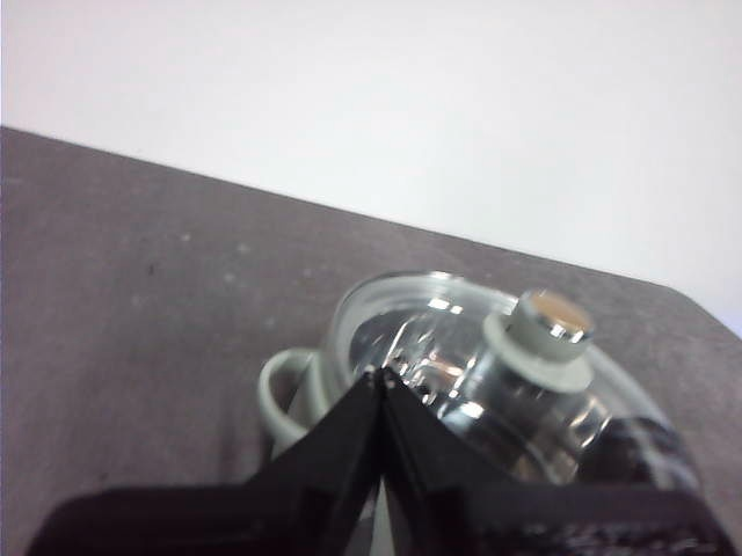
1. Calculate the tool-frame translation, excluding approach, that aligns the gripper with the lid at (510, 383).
Go 7.5 centimeters to the right and 9.1 centimeters down.
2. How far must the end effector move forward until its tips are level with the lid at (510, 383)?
14.7 centimeters in the pointing direction.
